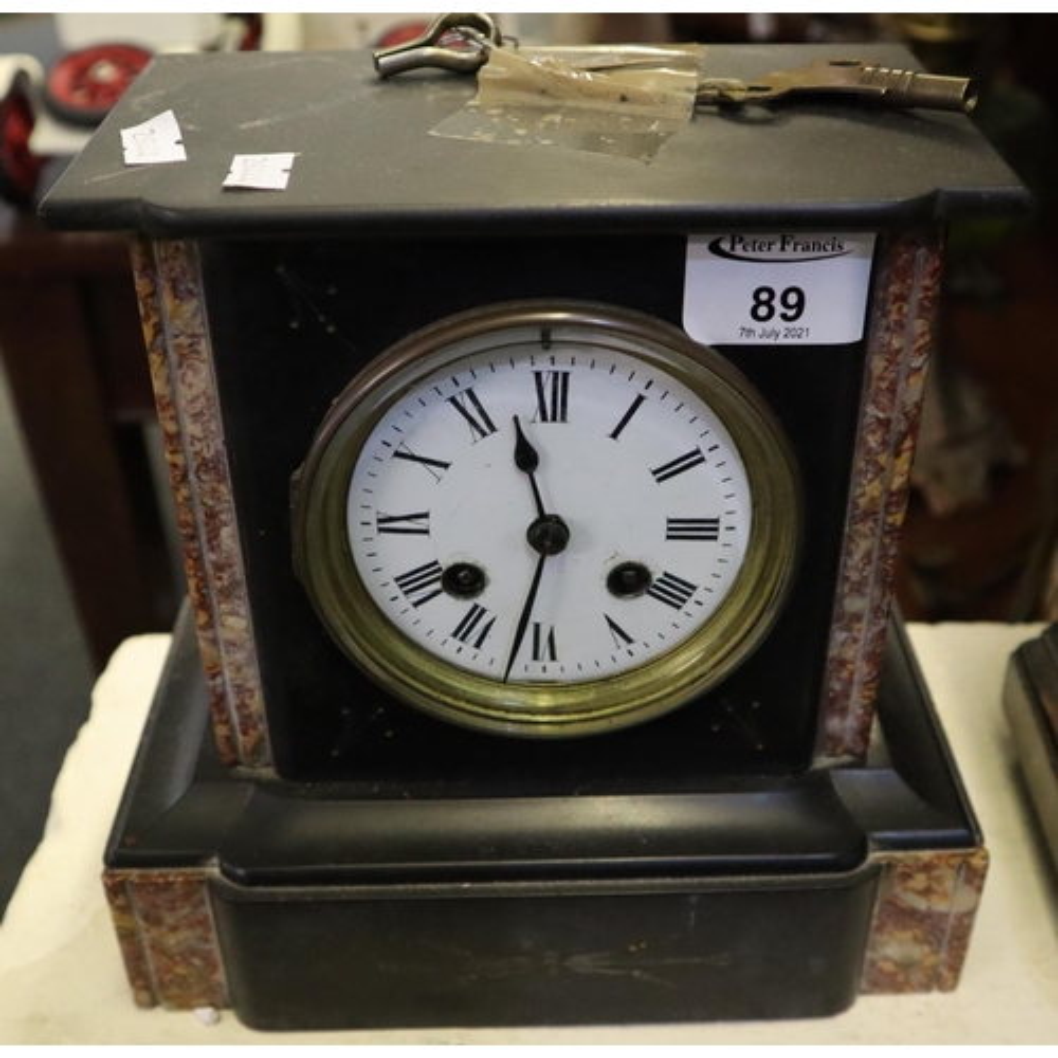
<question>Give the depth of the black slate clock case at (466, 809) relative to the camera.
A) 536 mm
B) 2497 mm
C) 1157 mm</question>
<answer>A</answer>
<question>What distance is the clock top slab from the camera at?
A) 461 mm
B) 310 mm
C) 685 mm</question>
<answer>A</answer>
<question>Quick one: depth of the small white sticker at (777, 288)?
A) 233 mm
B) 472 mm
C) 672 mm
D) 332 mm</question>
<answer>B</answer>
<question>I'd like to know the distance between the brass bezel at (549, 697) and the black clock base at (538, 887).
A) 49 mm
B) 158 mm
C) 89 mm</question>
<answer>A</answer>
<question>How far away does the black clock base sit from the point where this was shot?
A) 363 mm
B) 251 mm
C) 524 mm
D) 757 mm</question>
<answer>C</answer>
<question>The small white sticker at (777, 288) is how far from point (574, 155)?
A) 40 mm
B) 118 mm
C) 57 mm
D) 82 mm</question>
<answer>C</answer>
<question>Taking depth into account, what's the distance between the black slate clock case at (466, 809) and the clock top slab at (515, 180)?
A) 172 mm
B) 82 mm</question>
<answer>A</answer>
